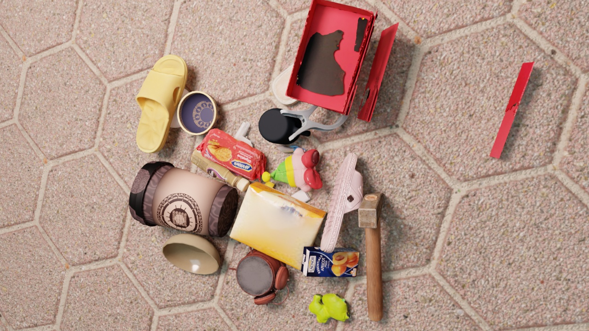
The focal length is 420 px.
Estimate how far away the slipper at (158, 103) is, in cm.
107.7
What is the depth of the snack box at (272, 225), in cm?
102.2
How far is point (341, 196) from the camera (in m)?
0.925
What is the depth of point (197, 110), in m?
1.073
